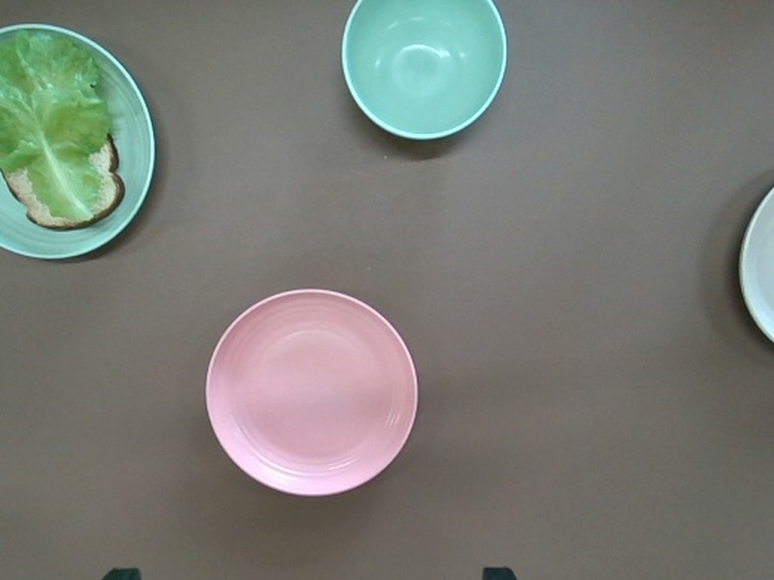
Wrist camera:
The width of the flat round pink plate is 19.9 cm.
